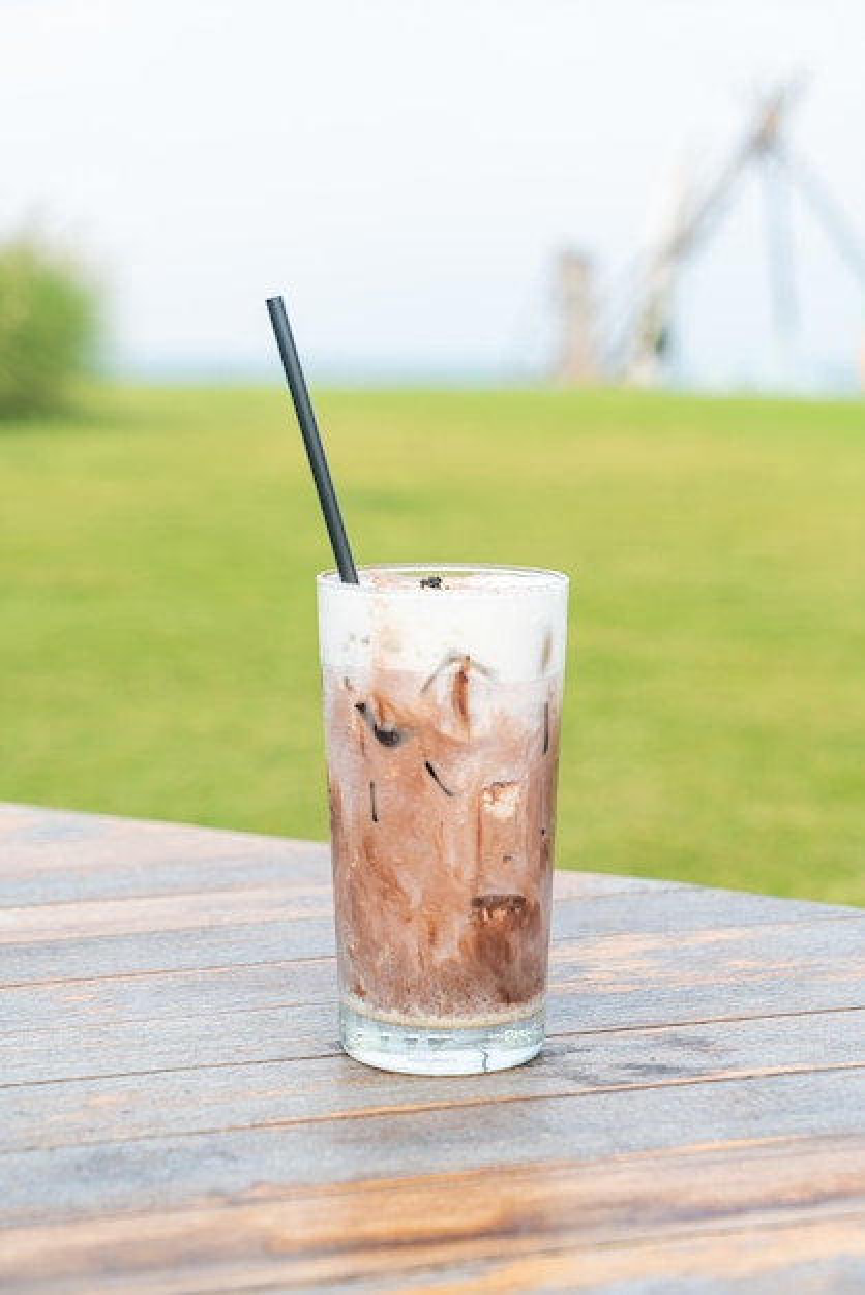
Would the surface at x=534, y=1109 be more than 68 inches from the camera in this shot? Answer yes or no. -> no
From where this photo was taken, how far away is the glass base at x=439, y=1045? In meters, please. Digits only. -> 0.783
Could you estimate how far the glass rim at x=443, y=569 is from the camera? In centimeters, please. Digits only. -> 82.4
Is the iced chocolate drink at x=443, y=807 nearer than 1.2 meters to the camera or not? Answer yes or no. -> yes
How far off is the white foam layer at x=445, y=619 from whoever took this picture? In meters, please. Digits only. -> 0.771
